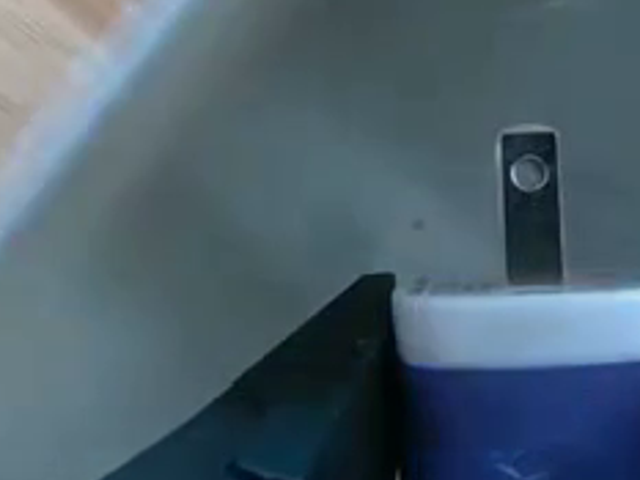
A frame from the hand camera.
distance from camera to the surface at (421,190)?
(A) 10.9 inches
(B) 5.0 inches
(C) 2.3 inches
B
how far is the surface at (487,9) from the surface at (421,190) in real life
1.1 inches
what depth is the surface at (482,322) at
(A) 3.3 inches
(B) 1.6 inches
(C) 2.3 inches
A
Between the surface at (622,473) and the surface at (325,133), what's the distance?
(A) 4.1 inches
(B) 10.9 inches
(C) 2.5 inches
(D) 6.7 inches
C
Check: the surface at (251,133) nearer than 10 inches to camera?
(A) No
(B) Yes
B
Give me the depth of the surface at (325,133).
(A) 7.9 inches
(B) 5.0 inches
B
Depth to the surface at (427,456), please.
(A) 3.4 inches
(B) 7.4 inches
A
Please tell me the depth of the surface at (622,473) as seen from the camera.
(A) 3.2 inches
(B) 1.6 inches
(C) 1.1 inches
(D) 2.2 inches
A
